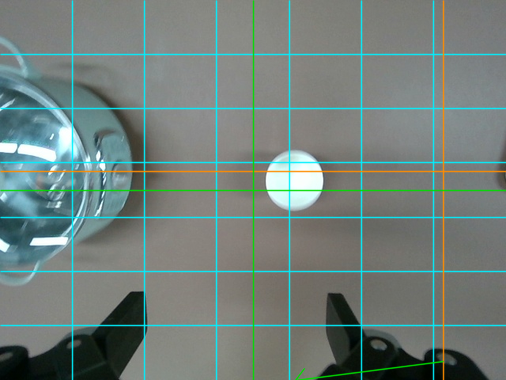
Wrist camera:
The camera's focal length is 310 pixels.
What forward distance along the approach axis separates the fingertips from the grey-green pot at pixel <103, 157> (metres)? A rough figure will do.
about 0.23 metres
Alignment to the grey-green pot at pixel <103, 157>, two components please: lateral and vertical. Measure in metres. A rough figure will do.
left: 0.18 metres, up: 0.09 metres
